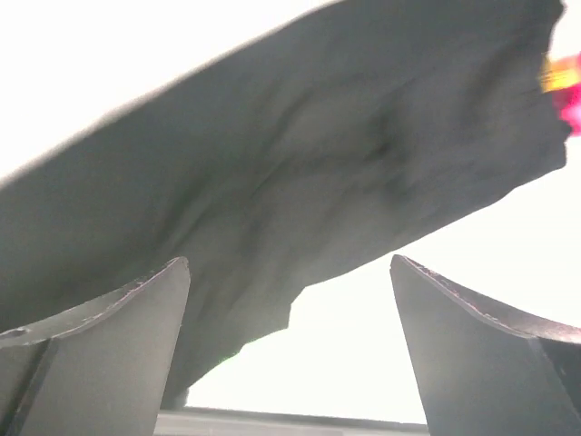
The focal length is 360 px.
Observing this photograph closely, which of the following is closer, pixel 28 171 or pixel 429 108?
pixel 28 171

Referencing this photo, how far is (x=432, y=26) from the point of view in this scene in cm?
33.8

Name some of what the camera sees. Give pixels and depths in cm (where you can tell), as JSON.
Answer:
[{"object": "black t-shirt", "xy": [300, 154], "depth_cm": 31.5}, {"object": "red t-shirt", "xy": [571, 101]}]

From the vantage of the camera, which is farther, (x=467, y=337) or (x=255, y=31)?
(x=255, y=31)

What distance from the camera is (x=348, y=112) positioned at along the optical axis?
1.068 feet

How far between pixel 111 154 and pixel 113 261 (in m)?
0.080

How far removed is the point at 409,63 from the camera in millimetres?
344

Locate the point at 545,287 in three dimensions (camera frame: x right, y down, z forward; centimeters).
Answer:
(38.8, 9.9, 53.6)

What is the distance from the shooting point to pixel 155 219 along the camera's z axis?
0.273 metres

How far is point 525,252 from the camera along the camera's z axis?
0.495m

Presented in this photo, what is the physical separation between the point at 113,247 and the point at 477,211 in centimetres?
39.9

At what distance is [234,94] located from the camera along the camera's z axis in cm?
28.1

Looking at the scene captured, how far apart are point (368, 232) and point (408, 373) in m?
0.211

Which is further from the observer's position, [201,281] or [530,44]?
[530,44]

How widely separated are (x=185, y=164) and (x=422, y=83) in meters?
0.250

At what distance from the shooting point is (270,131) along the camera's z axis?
300 millimetres

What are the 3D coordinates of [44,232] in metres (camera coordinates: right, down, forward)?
(-0.173, 0.006, 0.245)

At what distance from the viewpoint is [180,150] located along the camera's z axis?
0.890 ft
